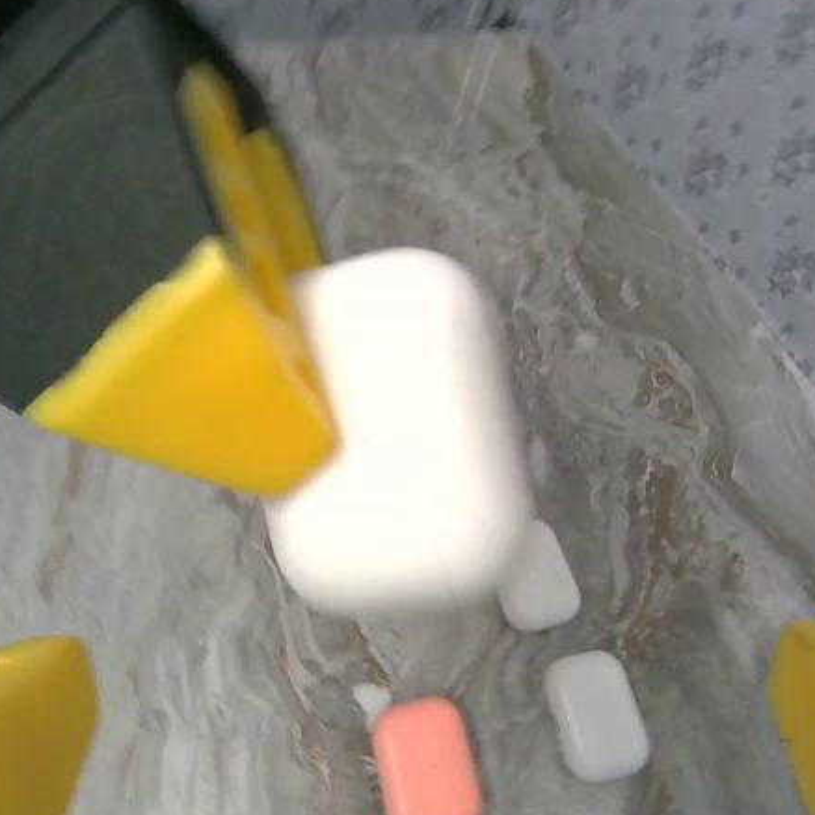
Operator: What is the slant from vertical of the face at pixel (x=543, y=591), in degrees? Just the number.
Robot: 83
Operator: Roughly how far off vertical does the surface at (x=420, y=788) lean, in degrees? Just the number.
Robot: 87
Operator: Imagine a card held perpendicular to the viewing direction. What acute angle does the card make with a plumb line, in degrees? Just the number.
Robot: 56
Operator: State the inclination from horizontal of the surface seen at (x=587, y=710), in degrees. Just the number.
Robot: 7
